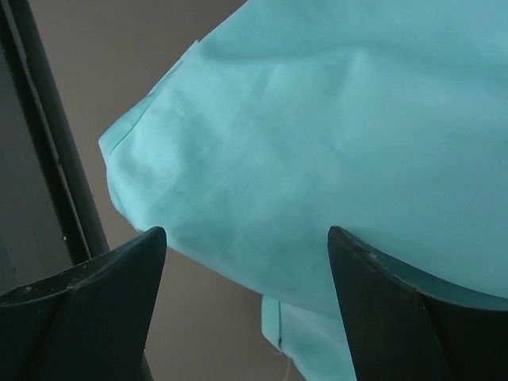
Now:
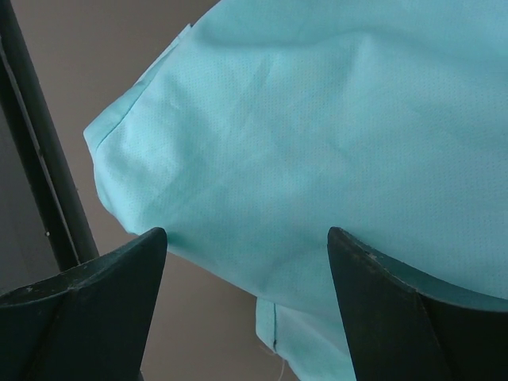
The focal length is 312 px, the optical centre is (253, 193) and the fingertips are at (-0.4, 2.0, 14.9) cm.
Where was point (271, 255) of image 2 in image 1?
[271, 253]
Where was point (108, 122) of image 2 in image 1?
[120, 131]
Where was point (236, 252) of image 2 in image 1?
[236, 249]
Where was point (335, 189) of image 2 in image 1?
[333, 189]
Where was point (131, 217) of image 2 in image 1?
[138, 217]
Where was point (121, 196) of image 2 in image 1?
[129, 198]
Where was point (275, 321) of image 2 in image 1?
[279, 319]
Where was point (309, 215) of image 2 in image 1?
[309, 214]
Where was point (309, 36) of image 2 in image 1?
[306, 49]
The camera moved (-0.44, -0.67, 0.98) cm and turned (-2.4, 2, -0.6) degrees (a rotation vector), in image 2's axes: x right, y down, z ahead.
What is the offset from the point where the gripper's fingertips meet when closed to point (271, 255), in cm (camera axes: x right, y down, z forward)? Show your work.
Match in image 1: (271, 253)
Lens distortion: small
Without the rotation = (271, 253) rotated by (2.4, -2, 0.6) degrees = (259, 240)
Disparity in y = 240 - 255 = -15 px
Pixels from centre = 240 - 193 = 47 px
Depth = (focal length * move down - pixels from centre * move ahead) / disparity = (312 * (-0.67) - 47 * 0.98) / (-15) = (-209.04 - 46.06) / (-15) = -255.1 / (-15) = 17.0 cm
Right of the camera = (x - centre x) * depth / focal length = (271 - 253) * 17.0 / 312 = 1.0 cm
Down from the camera = (y - centre y) * depth / focal length = (255 - 193) * 17.0 / 312 = 3.4 cm
From the fingertips = (right, down, depth) - fingertips = (1.0, 3.4, 17.0) - (-0.4, 2.0, 14.9) = (1.4, 1.4, 2.1) cm
Is that point where the fingertips would close? no
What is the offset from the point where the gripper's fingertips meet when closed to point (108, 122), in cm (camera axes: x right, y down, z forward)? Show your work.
Match in image 1: (120, 131)
Lens distortion: small
Without the rotation = (120, 131) rotated by (2.4, -2, 0.6) degrees = (106, 115)
Disparity in y = 115 - 122 = -7 px, too small to triangulate
Estimated depth ~ 18.2 cm
Right of the camera ~ -8.6 cm
Down from the camera ~ -4.2 cm
From the fingertips = (right, down, depth) - fingertips = (-8.6, -4.2, 18.2) - (-0.4, 2.0, 14.9) = (-8.2, -6.2, 3.3) cm
Is that point where the fingertips would close? no
